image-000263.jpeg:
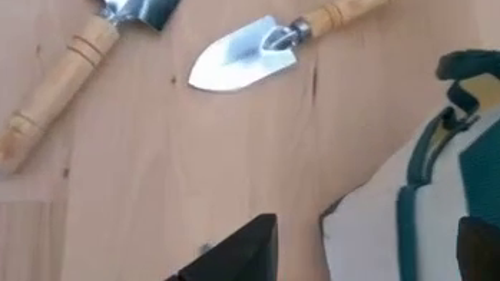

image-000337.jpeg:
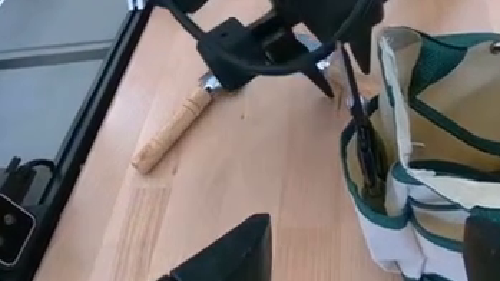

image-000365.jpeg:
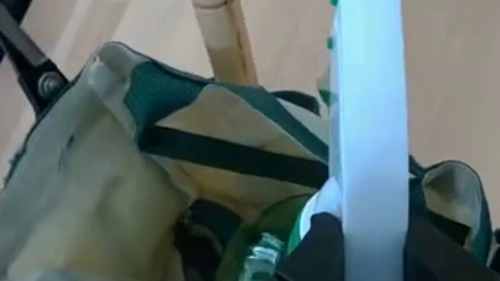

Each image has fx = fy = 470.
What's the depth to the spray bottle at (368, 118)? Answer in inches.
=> Somewhere near 3.6 in.
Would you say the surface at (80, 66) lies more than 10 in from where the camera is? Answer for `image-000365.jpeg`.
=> Yes.
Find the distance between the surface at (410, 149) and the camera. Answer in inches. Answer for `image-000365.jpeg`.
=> Around 10.2 in.
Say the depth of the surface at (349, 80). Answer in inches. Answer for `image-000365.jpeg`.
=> The surface at (349, 80) sits about 3.7 in away.
